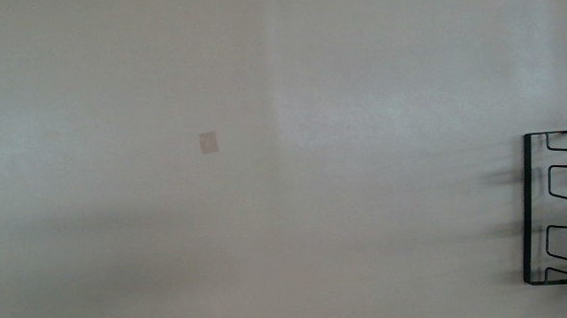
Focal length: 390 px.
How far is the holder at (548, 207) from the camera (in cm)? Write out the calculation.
True size ≈ 22.8 cm
Edge pixels: (547, 132), (547, 284)
Size in the image = 284 - 132 = 152 px
Distance = focal length × true size / size in the image = 390 × 22.8 / 152 = 58.5 cm
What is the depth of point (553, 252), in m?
0.58
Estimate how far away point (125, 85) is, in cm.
55.6
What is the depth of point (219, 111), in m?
0.56
